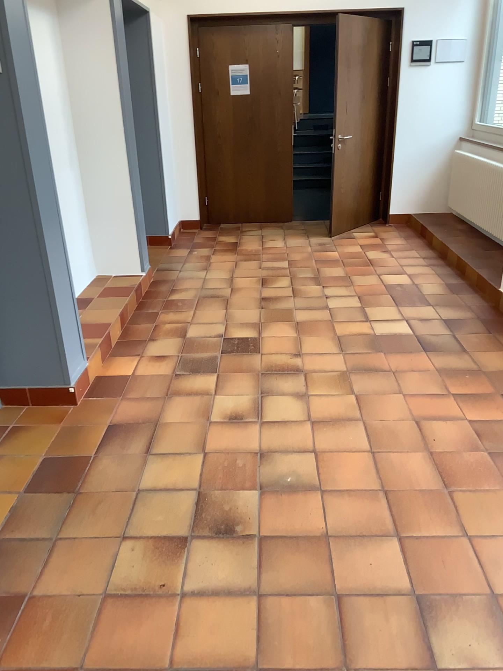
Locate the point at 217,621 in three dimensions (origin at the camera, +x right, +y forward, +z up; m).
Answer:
(-0.10, 1.70, -0.89)

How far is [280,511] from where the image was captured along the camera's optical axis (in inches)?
84.3

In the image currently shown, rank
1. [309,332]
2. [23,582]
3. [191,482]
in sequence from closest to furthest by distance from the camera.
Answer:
[23,582] → [191,482] → [309,332]

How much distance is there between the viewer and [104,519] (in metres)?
2.12

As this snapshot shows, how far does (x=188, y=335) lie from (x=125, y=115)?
1.82 meters

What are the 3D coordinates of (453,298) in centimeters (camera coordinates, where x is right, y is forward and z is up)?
(152, 419, 22)

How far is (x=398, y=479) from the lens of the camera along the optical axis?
2.29 metres

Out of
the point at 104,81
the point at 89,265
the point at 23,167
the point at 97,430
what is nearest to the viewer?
the point at 23,167

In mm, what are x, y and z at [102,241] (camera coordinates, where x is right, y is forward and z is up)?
(-1208, 4547, 709)

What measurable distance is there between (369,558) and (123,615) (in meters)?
0.83

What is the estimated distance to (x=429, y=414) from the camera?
274 centimetres

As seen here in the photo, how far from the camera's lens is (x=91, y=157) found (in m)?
4.28

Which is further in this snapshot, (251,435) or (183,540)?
(251,435)

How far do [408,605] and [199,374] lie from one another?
5.78 ft

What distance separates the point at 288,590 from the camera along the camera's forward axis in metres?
1.80

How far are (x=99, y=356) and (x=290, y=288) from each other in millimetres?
1741

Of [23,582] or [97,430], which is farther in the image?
[97,430]

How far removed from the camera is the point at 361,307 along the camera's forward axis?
161 inches

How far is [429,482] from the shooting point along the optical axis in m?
2.27

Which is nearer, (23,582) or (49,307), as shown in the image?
(23,582)

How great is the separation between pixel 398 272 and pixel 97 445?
3.13 metres

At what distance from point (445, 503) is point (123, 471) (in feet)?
4.33

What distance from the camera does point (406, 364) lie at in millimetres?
3236
